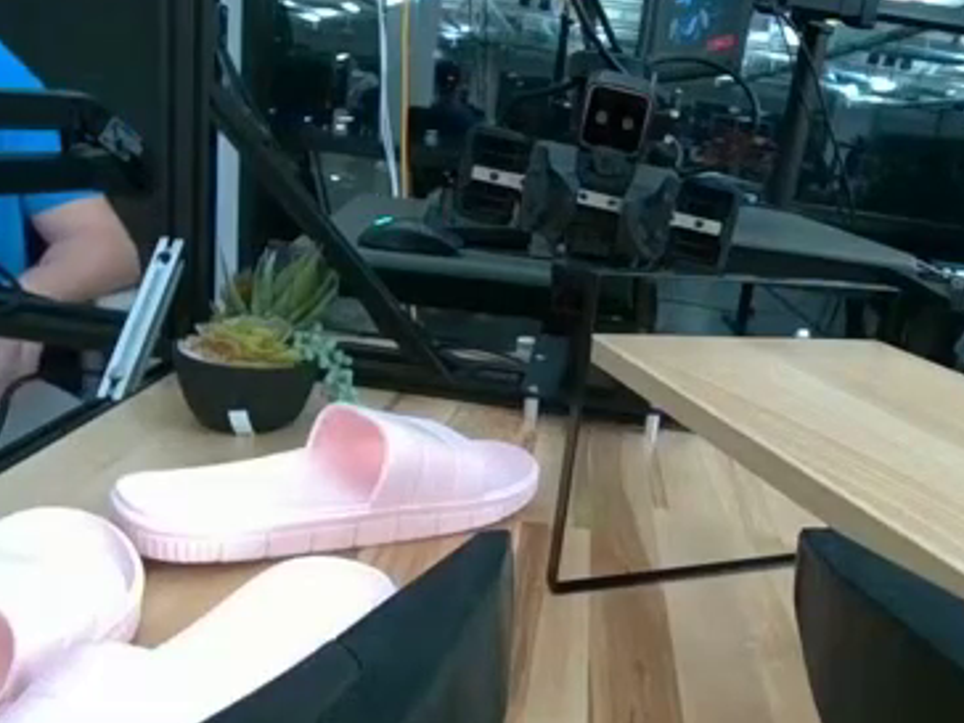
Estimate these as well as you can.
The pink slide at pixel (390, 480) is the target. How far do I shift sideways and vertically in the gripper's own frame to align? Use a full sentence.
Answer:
The gripper should go 4.8 inches to the left and 5.8 inches down.
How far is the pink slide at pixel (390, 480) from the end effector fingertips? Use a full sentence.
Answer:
From the end effector fingertips to the pink slide at pixel (390, 480) it is 15.8 inches.
